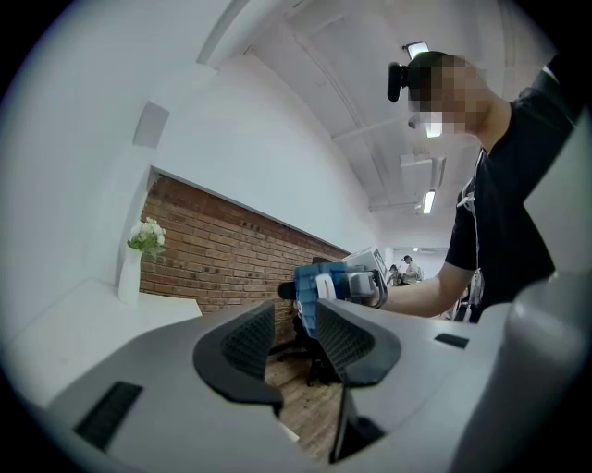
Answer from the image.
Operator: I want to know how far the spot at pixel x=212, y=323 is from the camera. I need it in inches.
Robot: around 2.6 in
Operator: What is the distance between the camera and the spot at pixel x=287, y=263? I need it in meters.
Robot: around 1.358 m
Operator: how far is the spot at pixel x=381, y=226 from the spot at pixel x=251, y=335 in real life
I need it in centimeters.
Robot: around 507.4 cm
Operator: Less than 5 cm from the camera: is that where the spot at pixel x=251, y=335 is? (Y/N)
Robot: N
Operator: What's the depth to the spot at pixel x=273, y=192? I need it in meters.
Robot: around 1.069 m
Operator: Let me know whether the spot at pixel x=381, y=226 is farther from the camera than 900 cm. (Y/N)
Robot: N
